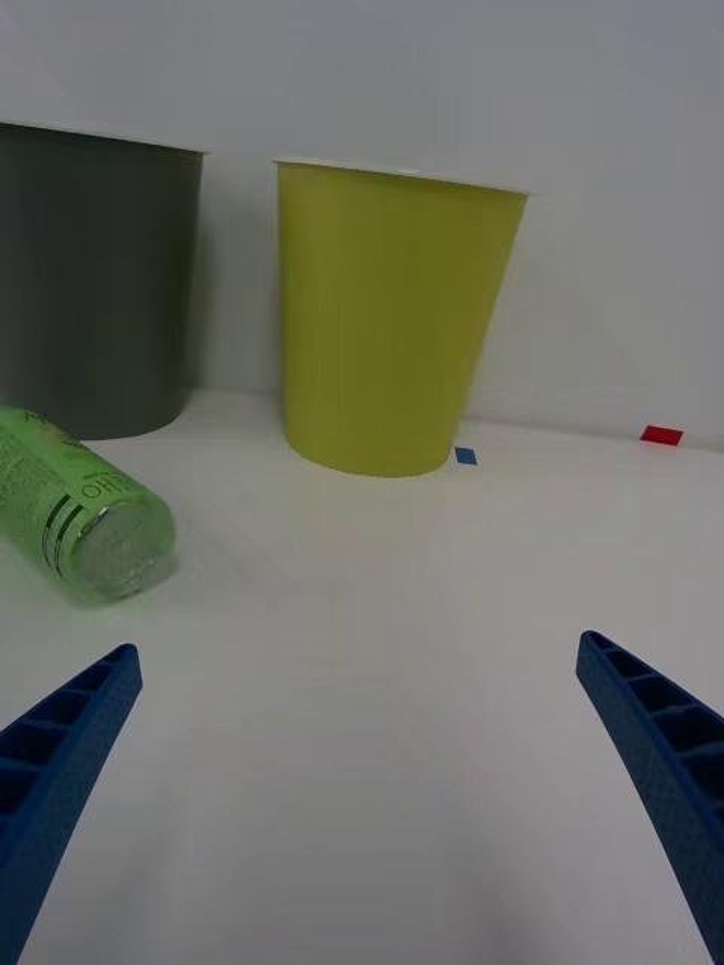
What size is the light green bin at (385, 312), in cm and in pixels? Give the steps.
Physical size ≈ 22.7 cm
Opposite edges: (363, 474), (402, 175)
Size in the image = √((402 - 363)² + (474 - 175)²) = 302 px
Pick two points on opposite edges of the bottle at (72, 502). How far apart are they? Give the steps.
Physical size ≈ 6.1 cm
Opposite edges: (35, 556), (102, 460)
Size in the image = √((102 - 35)² + (556 - 460)²) = 117 px
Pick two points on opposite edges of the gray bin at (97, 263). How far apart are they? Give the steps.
Physical size ≈ 22.5 cm
Opposite edges: (82, 436), (101, 138)
Size in the image = √((101 - 82)² + (436 - 138)²) = 299 px
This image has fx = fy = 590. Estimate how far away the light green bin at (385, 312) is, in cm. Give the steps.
Distance = focal length × physical size / size in the image = 590 × 22.7 / 302 = 44.3 cm
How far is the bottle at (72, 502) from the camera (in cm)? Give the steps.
Distance = focal length × physical size / size in the image = 590 × 6.1 / 117 = 30.8 cm
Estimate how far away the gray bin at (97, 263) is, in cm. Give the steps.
Distance = focal length × physical size / size in the image = 590 × 22.5 / 299 = 44.4 cm
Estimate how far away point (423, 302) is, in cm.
42.4
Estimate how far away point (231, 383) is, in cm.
65.2
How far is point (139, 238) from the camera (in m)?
0.437
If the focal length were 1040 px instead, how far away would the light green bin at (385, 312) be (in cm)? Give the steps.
Distance = focal length × physical size / size in the image = 1040 × 22.7 / 302 = 78.2 cm
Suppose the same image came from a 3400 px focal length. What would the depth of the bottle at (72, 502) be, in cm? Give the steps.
Distance = focal length × physical size / size in the image = 3400 × 6.1 / 117 = 177.3 cm
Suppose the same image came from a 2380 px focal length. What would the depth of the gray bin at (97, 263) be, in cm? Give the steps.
Distance = focal length × physical size / size in the image = 2380 × 22.5 / 299 = 179.1 cm
